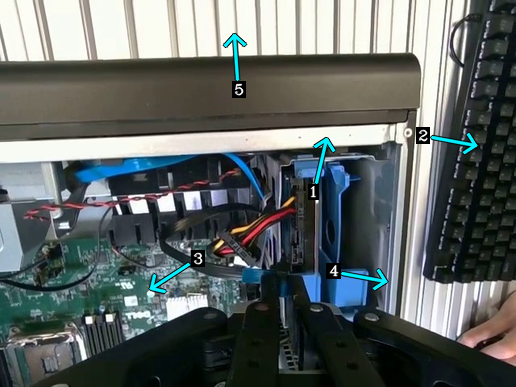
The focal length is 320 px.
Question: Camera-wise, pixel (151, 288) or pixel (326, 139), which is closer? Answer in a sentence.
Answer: The closer one is pixel (326, 139).

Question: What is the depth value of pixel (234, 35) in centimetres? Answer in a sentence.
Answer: The depth is 31.3 cm.

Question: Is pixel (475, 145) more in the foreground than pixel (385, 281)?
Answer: no

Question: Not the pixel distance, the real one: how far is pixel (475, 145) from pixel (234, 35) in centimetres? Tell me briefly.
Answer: Looks like 27.7 cm.

